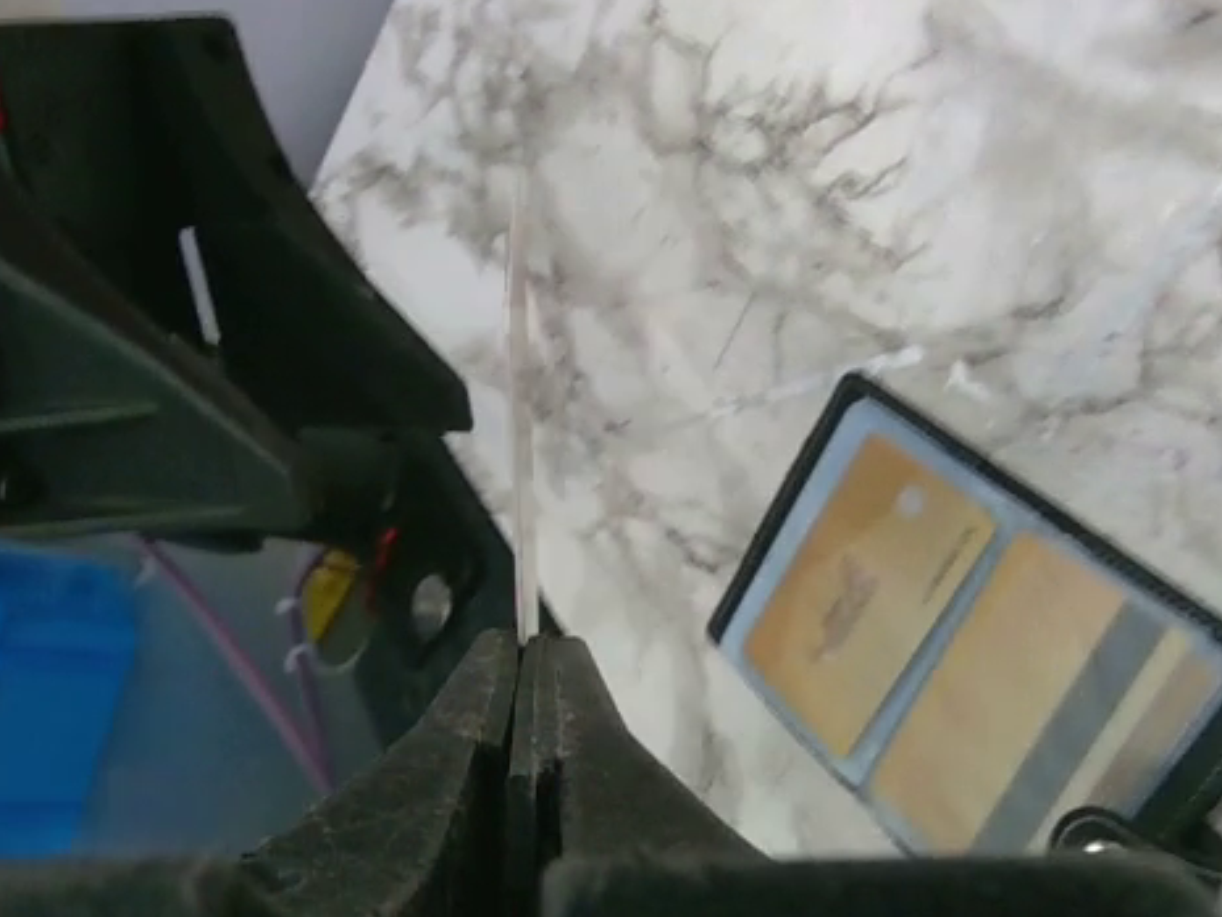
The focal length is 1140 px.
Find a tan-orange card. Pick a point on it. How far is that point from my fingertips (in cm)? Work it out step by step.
Where the fingertips would meet: at (531, 650), depth ≈ 14.9 cm
Tan-orange card: at (897, 539), depth ≈ 33.0 cm
Ahead = object depth − fingertip depth = 33.0 − 14.9 = 18.1 cm
Right of the fingertips ≈ 9.8 cm
Down from the fingertips ≈ -1.0 cm
Total distance = √(ahead² + right² + down²) = √(18.1² + 9.8² + (-1.0)²) = 20.6 cm
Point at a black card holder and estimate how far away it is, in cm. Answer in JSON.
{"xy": [1199, 789], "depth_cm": 26.1}
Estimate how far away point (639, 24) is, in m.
0.482
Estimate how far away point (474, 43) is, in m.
0.591
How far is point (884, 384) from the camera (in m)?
0.355
